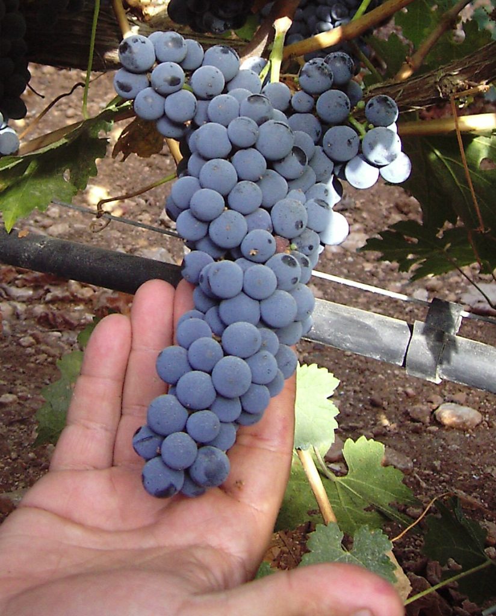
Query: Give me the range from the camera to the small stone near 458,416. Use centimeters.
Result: 74.7
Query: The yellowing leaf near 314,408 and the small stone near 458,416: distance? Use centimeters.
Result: 20.3
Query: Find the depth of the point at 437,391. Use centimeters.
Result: 78.5
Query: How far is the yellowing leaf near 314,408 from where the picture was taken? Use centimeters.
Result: 58.0
